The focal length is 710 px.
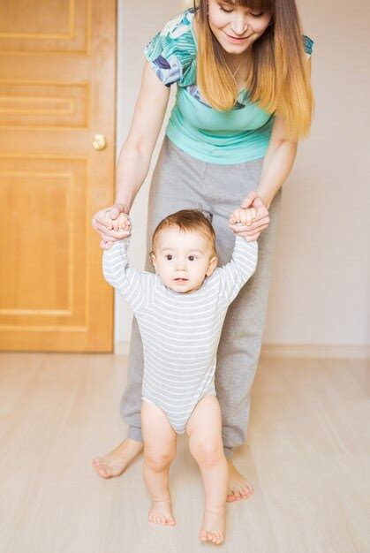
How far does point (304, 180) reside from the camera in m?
3.04

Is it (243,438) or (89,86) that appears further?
(89,86)

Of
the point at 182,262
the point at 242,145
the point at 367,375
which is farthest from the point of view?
the point at 367,375

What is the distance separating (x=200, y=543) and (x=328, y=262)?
1781mm

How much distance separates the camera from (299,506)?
1775mm

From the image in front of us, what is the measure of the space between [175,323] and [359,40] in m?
1.94

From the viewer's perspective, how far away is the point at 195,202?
6.01ft

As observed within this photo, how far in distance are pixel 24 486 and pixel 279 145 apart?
1.10 metres

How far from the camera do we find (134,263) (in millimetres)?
3100

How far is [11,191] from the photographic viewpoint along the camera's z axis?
121 inches

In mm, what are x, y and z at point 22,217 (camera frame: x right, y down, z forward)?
(-709, -256, 3092)

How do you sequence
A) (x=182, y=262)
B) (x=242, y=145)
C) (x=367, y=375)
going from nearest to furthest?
1. (x=182, y=262)
2. (x=242, y=145)
3. (x=367, y=375)

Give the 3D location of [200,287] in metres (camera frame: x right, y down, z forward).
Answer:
(0.04, 0.02, 1.59)

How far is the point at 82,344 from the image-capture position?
10.5 feet

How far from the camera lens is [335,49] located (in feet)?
9.74

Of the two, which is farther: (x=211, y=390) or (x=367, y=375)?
(x=367, y=375)

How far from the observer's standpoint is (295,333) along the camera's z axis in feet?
10.5

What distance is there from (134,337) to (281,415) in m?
0.75

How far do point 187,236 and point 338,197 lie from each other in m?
1.70

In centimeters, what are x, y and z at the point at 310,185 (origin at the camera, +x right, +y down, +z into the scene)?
(54, -39, 306)

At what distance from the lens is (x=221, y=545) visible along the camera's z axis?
159 cm

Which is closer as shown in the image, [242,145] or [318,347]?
[242,145]

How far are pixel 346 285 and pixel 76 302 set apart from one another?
1.21 metres
